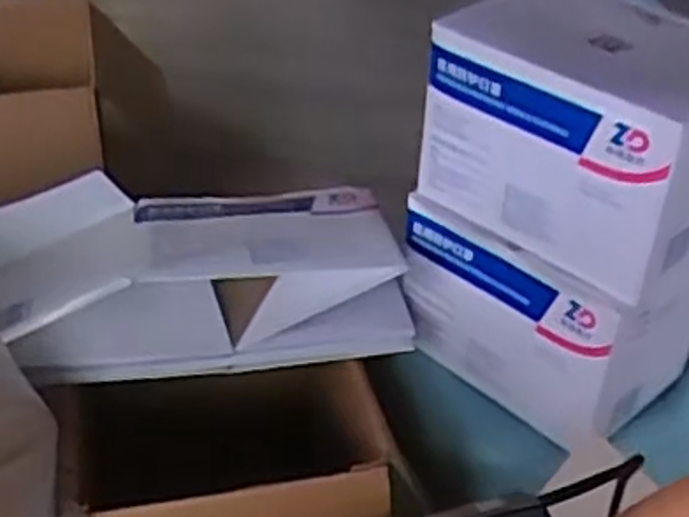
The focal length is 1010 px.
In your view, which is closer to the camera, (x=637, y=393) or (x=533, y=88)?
(x=533, y=88)

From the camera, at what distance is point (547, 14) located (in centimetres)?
100.7

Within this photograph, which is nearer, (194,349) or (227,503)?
(227,503)

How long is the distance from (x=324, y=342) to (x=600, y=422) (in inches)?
11.48

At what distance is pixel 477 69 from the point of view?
0.949m

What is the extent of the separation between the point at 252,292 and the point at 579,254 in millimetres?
320

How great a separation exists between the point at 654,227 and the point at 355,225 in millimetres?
337

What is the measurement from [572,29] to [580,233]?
21.0cm

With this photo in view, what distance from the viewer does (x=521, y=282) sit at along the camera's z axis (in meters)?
1.006

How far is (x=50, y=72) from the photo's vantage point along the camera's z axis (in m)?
2.370

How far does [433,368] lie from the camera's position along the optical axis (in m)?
1.090

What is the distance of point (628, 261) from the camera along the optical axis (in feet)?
2.975

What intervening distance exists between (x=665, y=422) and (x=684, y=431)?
1.04 inches

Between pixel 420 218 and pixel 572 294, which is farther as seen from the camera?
pixel 420 218

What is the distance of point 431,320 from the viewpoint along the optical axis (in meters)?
1.138

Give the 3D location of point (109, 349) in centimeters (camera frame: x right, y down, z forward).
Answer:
(-22.9, 8.9, 99.0)

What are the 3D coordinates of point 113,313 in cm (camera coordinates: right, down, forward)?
(-22.1, 5.3, 96.9)

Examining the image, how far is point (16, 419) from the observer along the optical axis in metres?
0.816

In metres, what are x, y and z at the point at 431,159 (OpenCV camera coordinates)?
(0.090, -0.102, 1.045)

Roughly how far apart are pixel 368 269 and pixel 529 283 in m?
0.163

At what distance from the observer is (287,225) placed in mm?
1088
